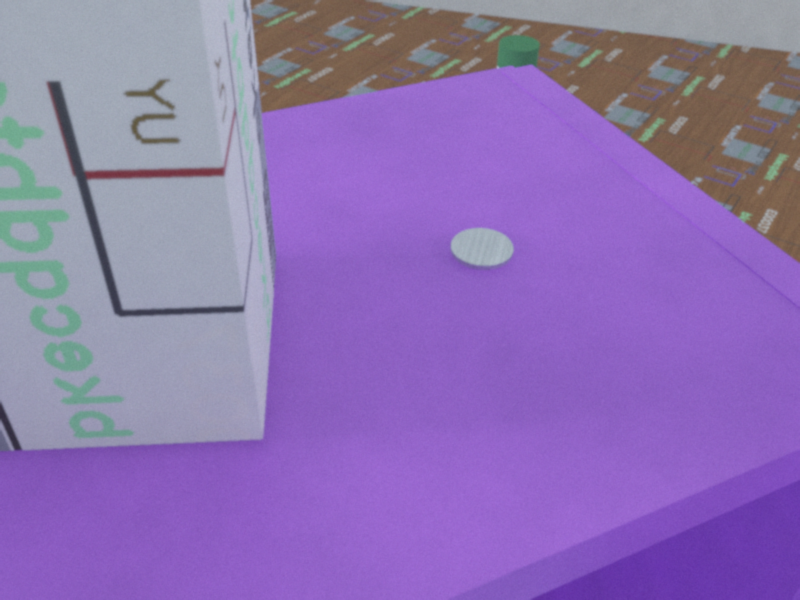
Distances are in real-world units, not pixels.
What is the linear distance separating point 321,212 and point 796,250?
6.046 feet

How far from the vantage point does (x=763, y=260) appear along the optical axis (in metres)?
0.245

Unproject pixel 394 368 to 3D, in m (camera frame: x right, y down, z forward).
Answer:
(-0.001, 0.018, 0.208)

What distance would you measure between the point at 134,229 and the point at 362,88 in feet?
7.814

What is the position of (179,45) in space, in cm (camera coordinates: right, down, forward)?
(-3.5, -4.0, 12.7)

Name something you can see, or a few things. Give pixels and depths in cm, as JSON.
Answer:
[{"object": "coin", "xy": [482, 249], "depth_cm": 24.4}]

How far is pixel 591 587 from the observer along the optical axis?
0.393m

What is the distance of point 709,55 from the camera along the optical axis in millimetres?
2669

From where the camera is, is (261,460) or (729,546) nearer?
(261,460)

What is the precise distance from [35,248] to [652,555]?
10.90 inches

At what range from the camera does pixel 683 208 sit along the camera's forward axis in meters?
0.266

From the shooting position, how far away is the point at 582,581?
40.0cm

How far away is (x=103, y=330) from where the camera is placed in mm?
164

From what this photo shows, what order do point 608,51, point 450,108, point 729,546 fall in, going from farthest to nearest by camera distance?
point 608,51, point 450,108, point 729,546

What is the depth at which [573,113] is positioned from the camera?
0.316 m

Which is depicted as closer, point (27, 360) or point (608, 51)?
point (27, 360)

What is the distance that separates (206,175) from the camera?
142 mm
